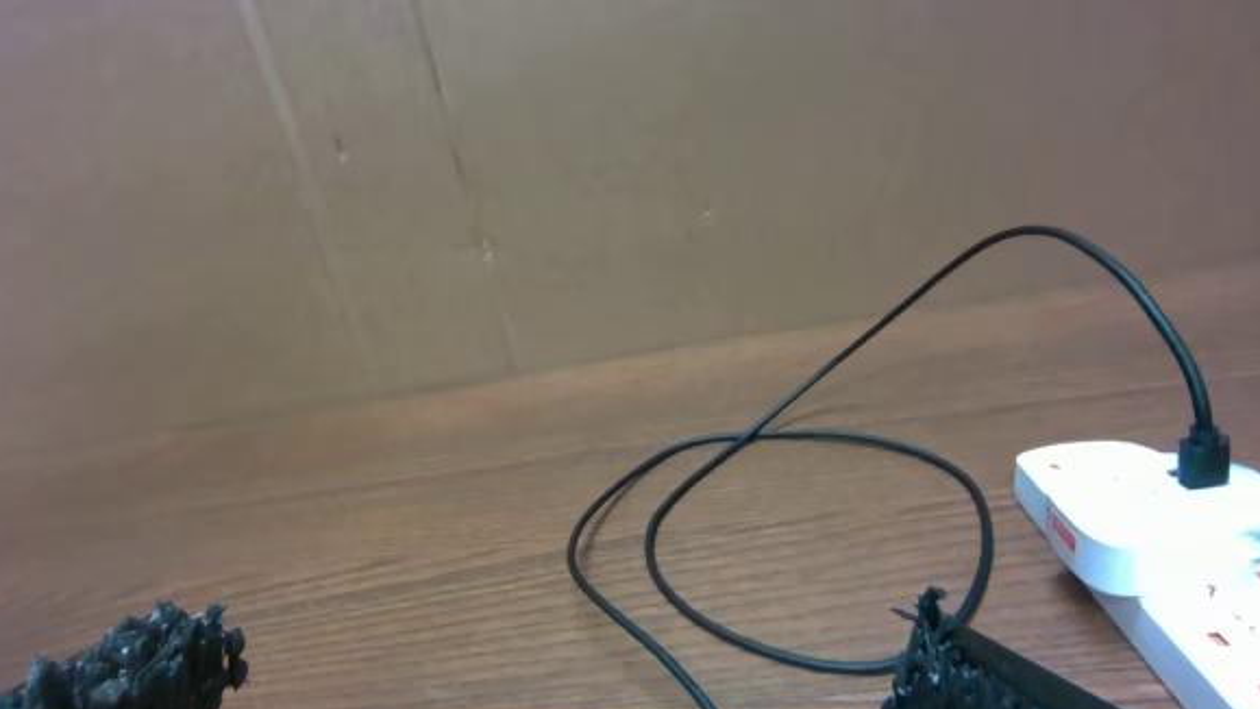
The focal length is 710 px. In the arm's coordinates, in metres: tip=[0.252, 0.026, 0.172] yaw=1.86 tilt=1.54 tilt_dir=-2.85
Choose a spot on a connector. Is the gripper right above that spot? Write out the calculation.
Connector: at (1206, 455)
Spot straight below the gripper: below the picture
Gap right in the picture ~ 0.213 m
Gap up in the picture ~ 0.148 m
Picture right, in the arm's axes = (cos(yaw), sin(yaw)) = (cos(1.86), sin(1.86)) = (-0.285, 0.958)
Picture up, in the arm's axes = (-sin(yaw), cos(yaw)) = (-0.958, -0.285)
Move = gap right * picture right + gap up * picture up = 0.213 * (-0.285, 0.958) + 0.148 * (-0.958, -0.285) = (-0.202, 0.162) m
Target = tip + move = (0.252, 0.026) + (-0.202, 0.162) = (0.050, 0.188) m
Length of the move = sqrt((-0.202)**2 + 0.162**2) = 0.259 m
Lined up (within 0.02 m)? 0.259 >= 0.02, so no
